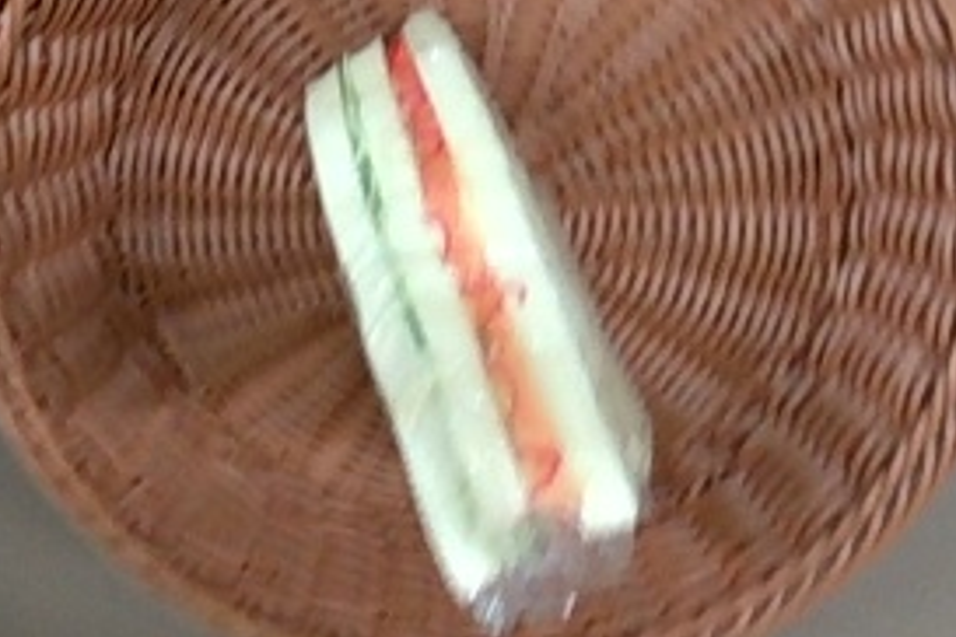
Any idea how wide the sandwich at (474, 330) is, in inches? 2.3 inches
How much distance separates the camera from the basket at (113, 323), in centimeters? 42.2 centimeters
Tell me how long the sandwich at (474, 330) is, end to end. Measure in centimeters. 15.4 centimeters
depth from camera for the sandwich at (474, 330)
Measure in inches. 13.1 inches
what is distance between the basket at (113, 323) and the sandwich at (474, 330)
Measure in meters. 0.135 meters
